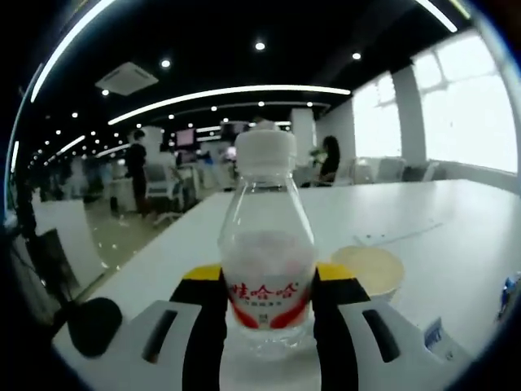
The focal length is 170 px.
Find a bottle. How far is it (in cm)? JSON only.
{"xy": [266, 242], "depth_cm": 7.6}
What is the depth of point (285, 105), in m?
5.123
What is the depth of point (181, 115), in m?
4.521
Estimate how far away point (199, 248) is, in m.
0.311
